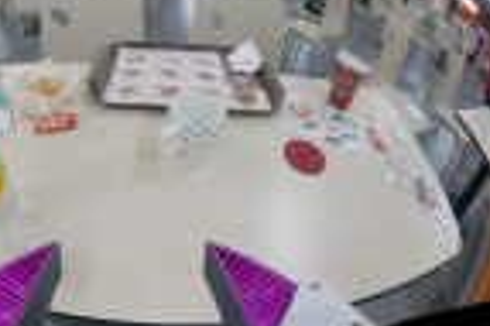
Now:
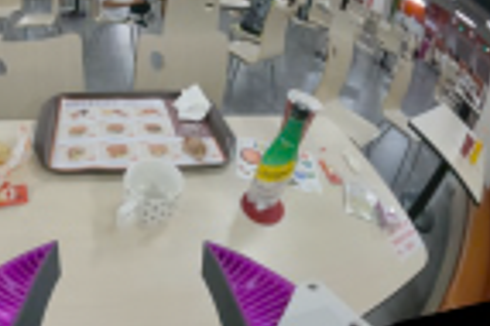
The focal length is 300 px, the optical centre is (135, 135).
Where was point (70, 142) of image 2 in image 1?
[123, 81]
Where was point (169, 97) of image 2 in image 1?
[224, 52]
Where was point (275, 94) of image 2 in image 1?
hidden
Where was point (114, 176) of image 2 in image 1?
[162, 112]
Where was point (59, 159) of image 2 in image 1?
[112, 95]
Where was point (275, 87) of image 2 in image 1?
hidden
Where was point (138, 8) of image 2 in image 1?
out of view
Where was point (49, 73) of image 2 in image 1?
[110, 26]
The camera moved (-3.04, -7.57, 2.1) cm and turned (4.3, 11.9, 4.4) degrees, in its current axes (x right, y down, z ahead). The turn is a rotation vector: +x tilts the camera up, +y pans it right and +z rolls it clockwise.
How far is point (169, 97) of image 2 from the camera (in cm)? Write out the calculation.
In image 1: (224, 52)
Lens distortion: too large to triangulate
Estimated depth: about 79.5 cm
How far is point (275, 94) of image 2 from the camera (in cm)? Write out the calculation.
In image 1: hidden, so can't triangulate
Estimated depth: about 257.0 cm
